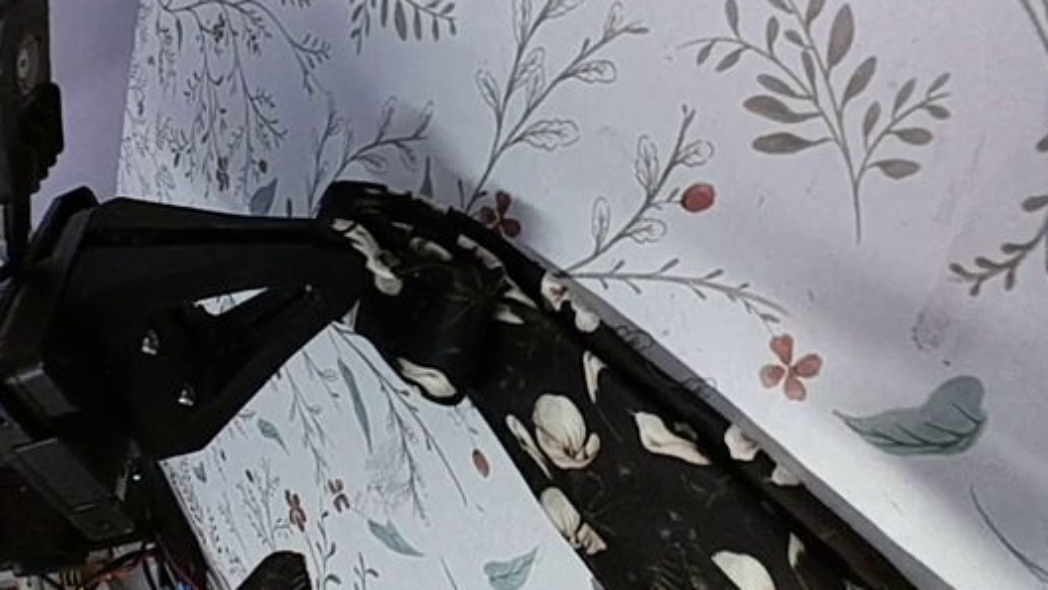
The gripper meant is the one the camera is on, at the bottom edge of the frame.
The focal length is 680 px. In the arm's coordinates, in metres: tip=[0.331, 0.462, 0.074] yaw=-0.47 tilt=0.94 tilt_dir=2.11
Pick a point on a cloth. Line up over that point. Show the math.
Cloth: pixel (644, 10)
Going straight down, the gripper lands at: (677, 480)
Offset right in the picture: about -0.010 m
Offset up in the picture: about 0.099 m
Picture right, in the arm's axes = (cos(yaw), sin(yaw)) = (cos(-0.47), sin(-0.47)) = (0.892, -0.453)
Picture up, in the arm's axes = (-sin(yaw), cos(yaw)) = (0.453, 0.892)
Move = offset right * picture right + offset up * picture up = -0.010 * (0.892, -0.453) + 0.099 * (0.453, 0.892) = (0.036, 0.093) m
Target = tip + move = (0.331, 0.462) + (0.036, 0.093) = (0.367, 0.555) m
Length of the move = sqrt(0.036^2 + 0.093^2) = 0.100 m
Lined up before moving (within 0.02 m)? 0.100 >= 0.02, so no
